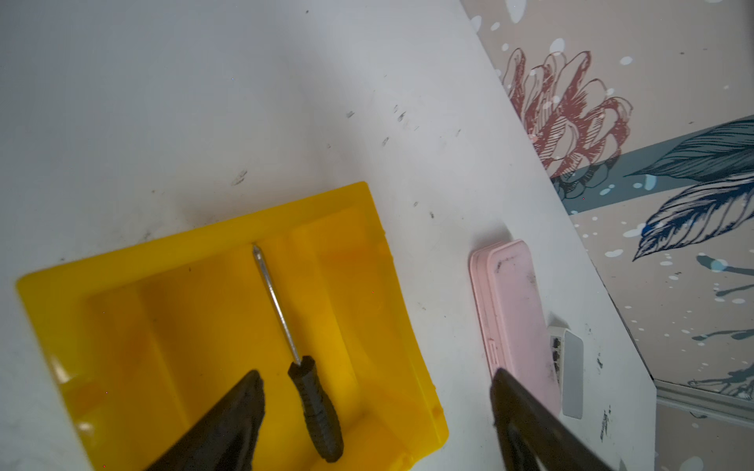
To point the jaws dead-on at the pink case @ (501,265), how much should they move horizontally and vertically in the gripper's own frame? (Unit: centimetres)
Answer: Shift 13.7 centimetres to the right and 7.1 centimetres down.
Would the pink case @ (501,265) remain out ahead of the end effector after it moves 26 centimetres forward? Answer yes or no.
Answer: no
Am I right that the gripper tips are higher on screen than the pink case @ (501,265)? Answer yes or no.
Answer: No.
